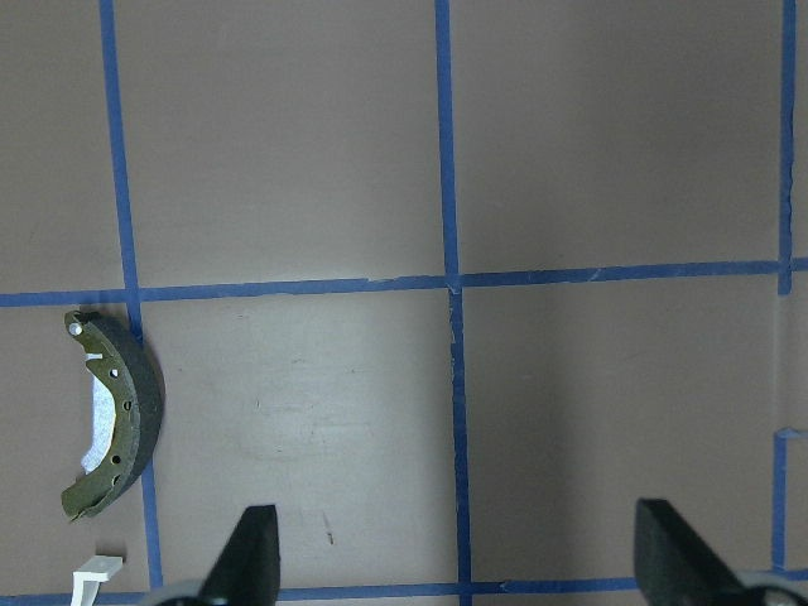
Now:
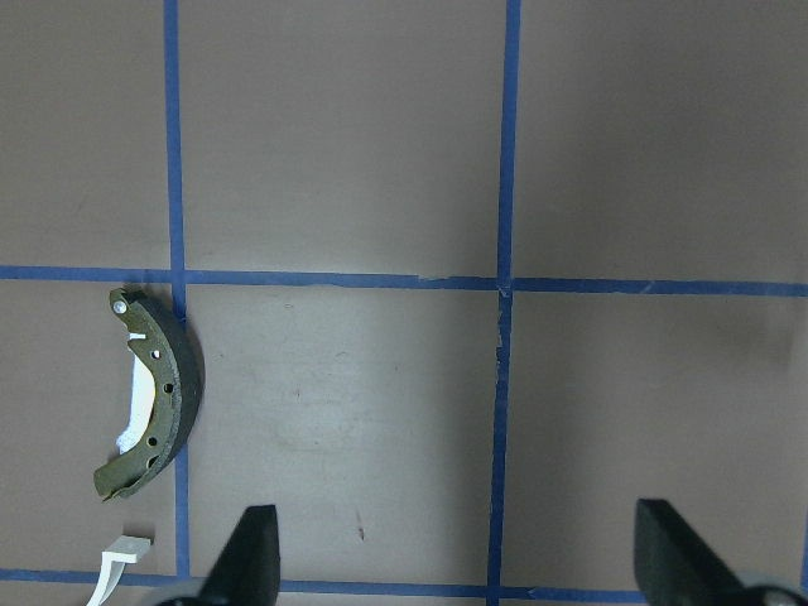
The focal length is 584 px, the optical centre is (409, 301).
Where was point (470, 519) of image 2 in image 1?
[437, 517]
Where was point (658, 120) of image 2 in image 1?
[592, 110]
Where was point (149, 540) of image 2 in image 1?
[121, 558]
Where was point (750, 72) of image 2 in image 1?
[679, 57]
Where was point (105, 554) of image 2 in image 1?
[76, 575]
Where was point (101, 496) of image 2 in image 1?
[69, 517]
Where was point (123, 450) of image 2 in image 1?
[88, 470]
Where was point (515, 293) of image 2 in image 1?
[464, 289]
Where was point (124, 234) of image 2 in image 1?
[76, 256]
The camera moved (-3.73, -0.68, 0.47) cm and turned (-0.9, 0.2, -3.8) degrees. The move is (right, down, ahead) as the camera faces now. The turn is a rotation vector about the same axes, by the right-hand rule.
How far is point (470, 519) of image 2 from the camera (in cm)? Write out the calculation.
Same point in image 1: (437, 517)
Lens distortion: small
With the camera's turn undone = (437, 517) rotated by (0.9, -0.2, 3.8) degrees = (421, 508)
Disparity in x = 421 - 470 = -49 px
Pixels from centre = 421 - 409 = 12 px
Depth = (focal length · move right - pixels from centre · move ahead) / disparity = (584 · (-3.73) - 12 · 0.47) / (-49) = (-2178.32 - 5.64) / (-49) = -2183.96 / (-49) = 44.6 cm
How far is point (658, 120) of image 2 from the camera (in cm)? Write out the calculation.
Same point in image 1: (592, 110)
Lens distortion: small
With the camera's turn undone = (592, 110) rotated by (0.9, -0.2, 3.8) degrees = (603, 113)
Disparity in x = 603 - 658 = -55 px
Pixels from centre = 603 - 409 = 194 px
Depth = (focal length · move right - pixels from centre · move ahead) / disparity = (584 · (-3.73) - 194 · 0.47) / (-55) = (-2178.32 - 91.18) / (-55) = -2269.5 / (-55) = 41.3 cm
